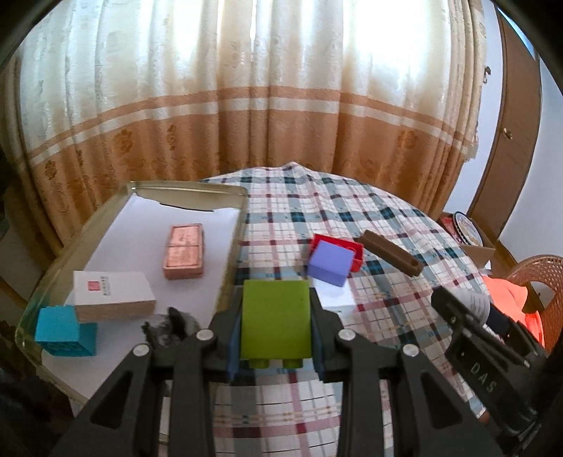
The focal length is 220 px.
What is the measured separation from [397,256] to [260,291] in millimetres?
221

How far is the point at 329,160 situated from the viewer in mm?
557

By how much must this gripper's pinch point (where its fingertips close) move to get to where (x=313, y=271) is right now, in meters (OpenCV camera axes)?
(0.037, -0.005, 0.072)

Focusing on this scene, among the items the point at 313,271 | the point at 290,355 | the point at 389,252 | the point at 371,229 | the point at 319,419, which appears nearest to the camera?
the point at 290,355

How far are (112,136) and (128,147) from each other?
0.072 metres

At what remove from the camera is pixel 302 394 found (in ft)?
0.461

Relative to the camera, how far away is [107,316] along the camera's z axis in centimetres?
13.1

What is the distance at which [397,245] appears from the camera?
260 mm

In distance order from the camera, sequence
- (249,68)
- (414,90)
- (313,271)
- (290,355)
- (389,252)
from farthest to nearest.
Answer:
(414,90) > (249,68) > (389,252) > (313,271) > (290,355)

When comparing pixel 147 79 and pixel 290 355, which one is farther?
pixel 147 79

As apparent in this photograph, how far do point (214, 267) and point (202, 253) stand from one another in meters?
0.020

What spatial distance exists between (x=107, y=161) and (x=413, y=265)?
0.797 metres

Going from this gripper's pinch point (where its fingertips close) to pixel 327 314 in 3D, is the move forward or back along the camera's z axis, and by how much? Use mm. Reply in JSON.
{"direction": "back", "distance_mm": 38}

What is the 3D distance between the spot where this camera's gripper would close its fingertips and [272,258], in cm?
12.6

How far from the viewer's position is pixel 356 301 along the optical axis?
21.3 cm

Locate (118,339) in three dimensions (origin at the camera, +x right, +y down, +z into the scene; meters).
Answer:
(-0.142, 0.091, 0.142)

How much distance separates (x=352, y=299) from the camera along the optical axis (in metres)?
0.190

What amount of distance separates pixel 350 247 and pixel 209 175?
19.18 inches

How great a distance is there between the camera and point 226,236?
0.261m

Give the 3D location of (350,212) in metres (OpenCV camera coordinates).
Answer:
(0.125, -0.047, 0.339)

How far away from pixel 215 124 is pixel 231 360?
569 millimetres

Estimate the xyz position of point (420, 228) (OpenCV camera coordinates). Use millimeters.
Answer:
(248, -20, 307)

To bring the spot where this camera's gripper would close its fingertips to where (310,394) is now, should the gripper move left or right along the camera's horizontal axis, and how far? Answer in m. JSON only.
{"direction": "right", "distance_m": 0.029}

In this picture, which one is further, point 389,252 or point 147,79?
point 147,79

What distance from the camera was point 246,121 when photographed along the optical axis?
503 mm

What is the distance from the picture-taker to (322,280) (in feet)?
0.668

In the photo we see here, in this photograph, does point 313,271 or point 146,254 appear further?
point 146,254
